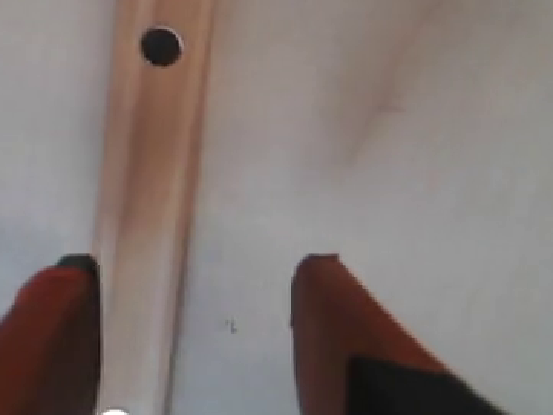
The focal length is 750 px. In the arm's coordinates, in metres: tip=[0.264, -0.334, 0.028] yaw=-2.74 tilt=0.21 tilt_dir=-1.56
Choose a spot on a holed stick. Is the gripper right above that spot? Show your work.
Holed stick: at (158, 144)
Spot straight below the gripper: (189, 240)
Gap right in the image ~ -0.005 m
Gap up in the image ~ 0.021 m
Image right, in the arm's axes = (cos(yaw), sin(yaw)) = (cos(-2.74), sin(-2.74)) = (-0.920, -0.391)
Image up, in the arm's axes = (-sin(yaw), cos(yaw)) = (0.391, -0.920)
Move = gap right * image right + gap up * image up = -0.005 * (-0.920, -0.391) + 0.021 * (0.391, -0.920) = (0.013, -0.017) m
Goal = tip + move = (0.264, -0.334) + (0.013, -0.017) = (0.277, -0.351) m
Length of the move = sqrt(0.013**2 + (-0.017)**2) = 0.021 m
Lined up (within 0.02 m)? 0.021 >= 0.02, so no
